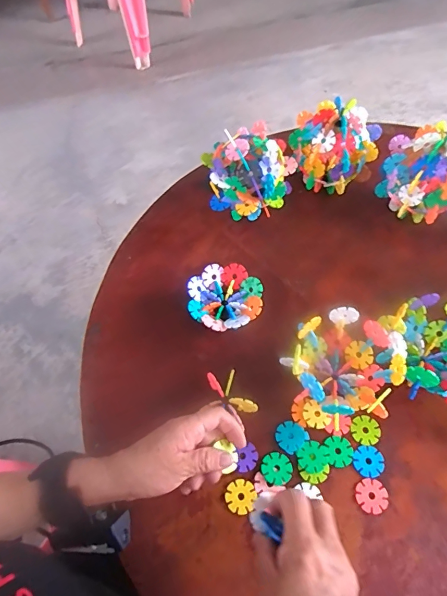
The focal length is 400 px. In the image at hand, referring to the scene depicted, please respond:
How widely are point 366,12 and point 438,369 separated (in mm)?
1869

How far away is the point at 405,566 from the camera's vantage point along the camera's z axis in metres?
0.381

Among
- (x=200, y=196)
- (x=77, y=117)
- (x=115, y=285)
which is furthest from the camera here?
(x=77, y=117)

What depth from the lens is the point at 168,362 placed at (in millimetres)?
478

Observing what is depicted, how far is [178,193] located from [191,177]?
0.136 ft

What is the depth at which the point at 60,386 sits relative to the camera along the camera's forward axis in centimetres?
101.7

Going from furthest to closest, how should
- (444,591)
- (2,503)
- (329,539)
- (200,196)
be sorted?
(200,196), (444,591), (2,503), (329,539)

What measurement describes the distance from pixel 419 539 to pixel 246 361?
0.245 m

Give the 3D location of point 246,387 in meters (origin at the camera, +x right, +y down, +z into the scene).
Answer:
(0.027, 0.104, 0.468)

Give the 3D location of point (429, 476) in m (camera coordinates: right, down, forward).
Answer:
(0.215, 0.186, 0.422)

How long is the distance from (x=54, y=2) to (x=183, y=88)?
94.0cm

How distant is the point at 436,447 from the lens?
0.435 metres

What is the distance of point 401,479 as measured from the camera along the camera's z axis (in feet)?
1.377

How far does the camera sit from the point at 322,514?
1.019ft

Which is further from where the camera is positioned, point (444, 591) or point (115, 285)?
point (115, 285)

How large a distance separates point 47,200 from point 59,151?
0.618 feet

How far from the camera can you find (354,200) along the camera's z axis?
0.613 meters

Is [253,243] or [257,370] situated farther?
[253,243]

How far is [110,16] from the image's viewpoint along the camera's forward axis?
1.753 meters

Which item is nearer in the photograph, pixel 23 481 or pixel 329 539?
pixel 329 539

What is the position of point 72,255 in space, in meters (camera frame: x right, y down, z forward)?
(-0.445, -0.127, 1.192)

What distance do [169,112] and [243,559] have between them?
1.480 m

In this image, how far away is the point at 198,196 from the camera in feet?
2.019
